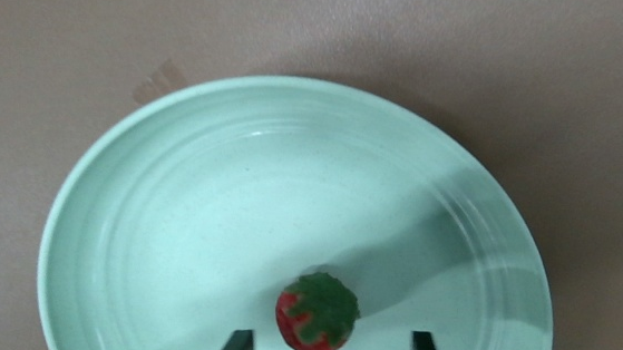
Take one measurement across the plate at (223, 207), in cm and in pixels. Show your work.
Real size ≈ 18.4 cm
Opposite edges: (38, 264), (542, 264)
Size in pixels = 542 − 38 = 504 px
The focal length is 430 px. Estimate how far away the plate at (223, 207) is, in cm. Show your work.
Depth = focal length × real size ÷ size in pixels = 430 × 18.4 ÷ 504 = 15.7 cm
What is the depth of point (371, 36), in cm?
15.4
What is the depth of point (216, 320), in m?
0.186
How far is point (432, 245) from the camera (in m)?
0.167
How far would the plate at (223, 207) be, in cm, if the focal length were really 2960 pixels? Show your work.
Depth = focal length × real size ÷ size in pixels = 2960 × 18.4 ÷ 504 = 108.1 cm
